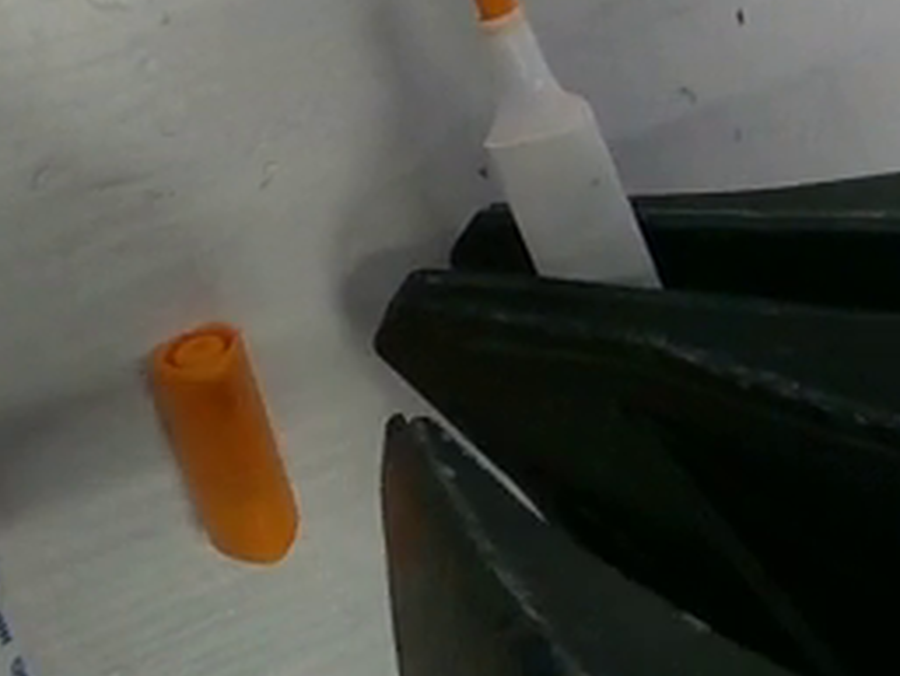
Operator: Width across the orange cap at column 204, row 376, please. Tell me briefly.
Robot: Maybe 1.2 cm.
Operator: What is the length of the orange cap at column 204, row 376 at its widest or tallest, whichever is longer? Tell me briefly.
Robot: 3.3 cm or so.
